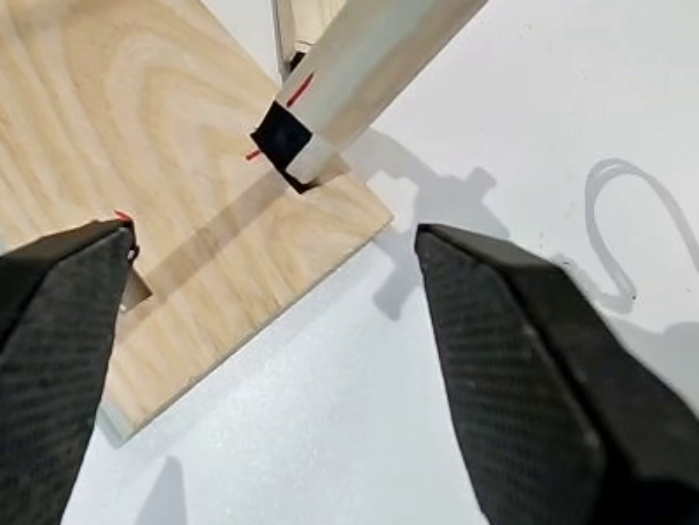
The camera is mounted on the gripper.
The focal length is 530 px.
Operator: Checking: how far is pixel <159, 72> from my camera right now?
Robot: 21.8 cm.
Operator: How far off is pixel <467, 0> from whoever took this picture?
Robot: 16.9 cm.
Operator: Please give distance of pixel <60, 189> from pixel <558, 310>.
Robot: 17.8 cm.
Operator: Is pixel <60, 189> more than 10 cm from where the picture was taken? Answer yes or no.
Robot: Yes.
